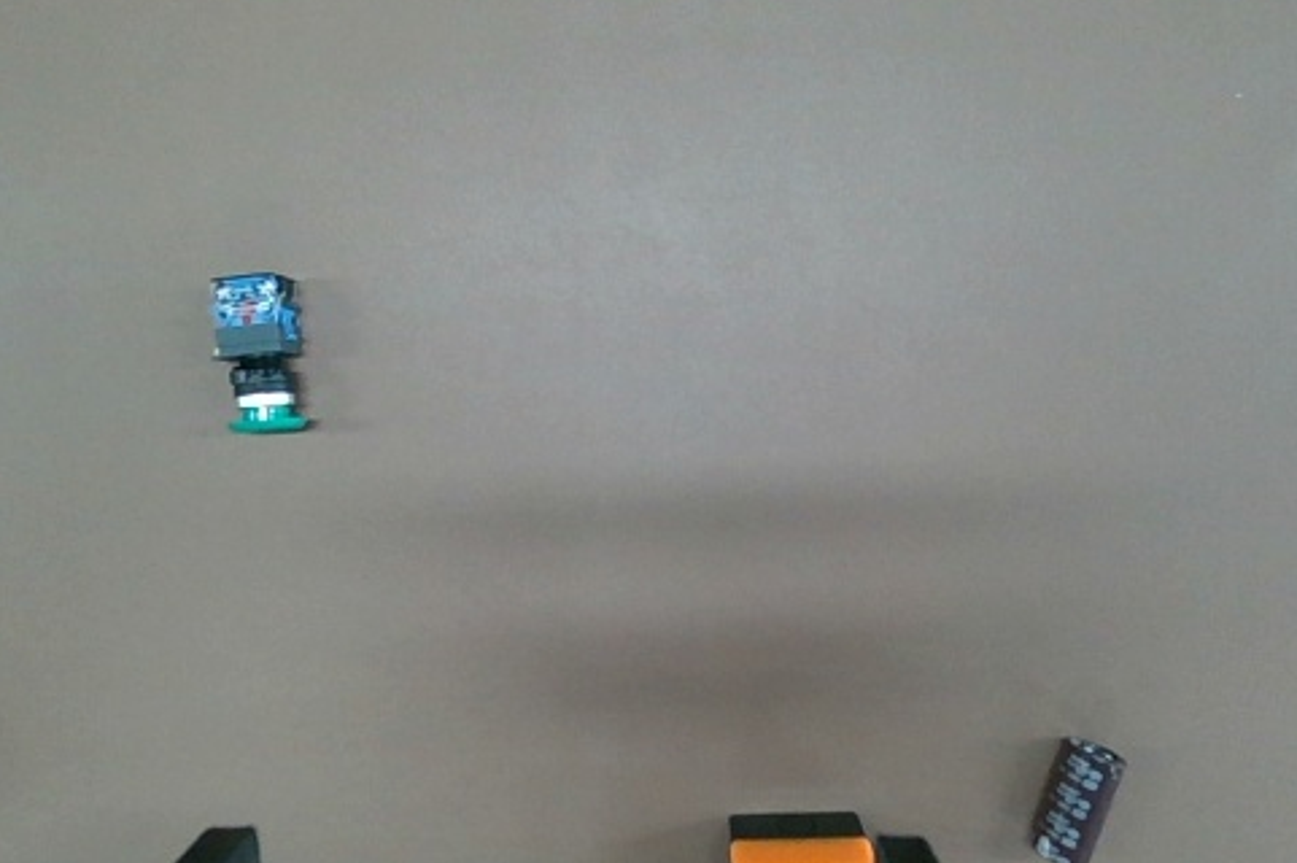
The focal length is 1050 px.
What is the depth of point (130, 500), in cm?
56.0
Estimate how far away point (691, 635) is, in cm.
55.7
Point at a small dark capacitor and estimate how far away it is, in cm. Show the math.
Position in the image: (1079, 799)
Endpoints: (1053, 860), (1096, 744)
Span in the image = sqrt((1096 - 1053)^2 + (860 - 744)^2) = 124 px
Physical span ≈ 6.5 cm
Depth = focal length * physical span / span in the image = 1050 * 6.5 / 124 = 55.0 cm
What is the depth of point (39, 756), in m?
0.582
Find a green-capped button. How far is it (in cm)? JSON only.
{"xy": [265, 346], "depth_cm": 51.6}
